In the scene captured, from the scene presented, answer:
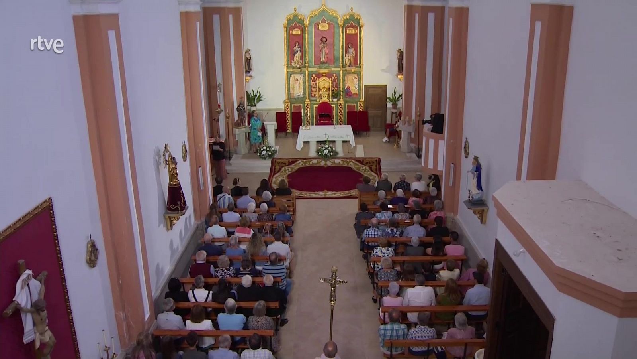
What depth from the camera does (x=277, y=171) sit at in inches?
658

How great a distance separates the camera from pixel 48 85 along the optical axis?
5.83m

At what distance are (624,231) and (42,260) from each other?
5388mm

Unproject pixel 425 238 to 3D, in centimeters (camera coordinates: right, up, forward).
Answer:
(197, -108, 1052)

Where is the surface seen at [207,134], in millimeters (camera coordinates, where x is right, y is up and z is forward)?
(-2406, 972, 12438)

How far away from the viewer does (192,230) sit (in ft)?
37.7

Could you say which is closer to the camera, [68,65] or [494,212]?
[68,65]

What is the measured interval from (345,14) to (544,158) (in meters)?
14.2

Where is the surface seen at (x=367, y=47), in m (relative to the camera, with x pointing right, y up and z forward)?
(1.76, 4.71, 20.47)

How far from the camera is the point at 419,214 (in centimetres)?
1148

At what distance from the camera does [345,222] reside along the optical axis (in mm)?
13148

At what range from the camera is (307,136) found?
17.9 m

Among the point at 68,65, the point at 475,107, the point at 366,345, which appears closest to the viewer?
the point at 68,65

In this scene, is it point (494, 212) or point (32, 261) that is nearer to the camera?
point (32, 261)

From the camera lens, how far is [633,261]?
423 centimetres

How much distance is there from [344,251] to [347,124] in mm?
9697

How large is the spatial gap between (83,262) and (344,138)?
12.0 metres

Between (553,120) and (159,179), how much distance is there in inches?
231

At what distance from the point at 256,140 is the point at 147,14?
31.1ft

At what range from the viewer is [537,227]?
4.80 metres

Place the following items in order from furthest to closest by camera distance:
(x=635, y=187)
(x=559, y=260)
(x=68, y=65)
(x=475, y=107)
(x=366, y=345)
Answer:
1. (x=475, y=107)
2. (x=366, y=345)
3. (x=68, y=65)
4. (x=635, y=187)
5. (x=559, y=260)

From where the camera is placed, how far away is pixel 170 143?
9.99 m

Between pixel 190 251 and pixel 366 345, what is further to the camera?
pixel 190 251
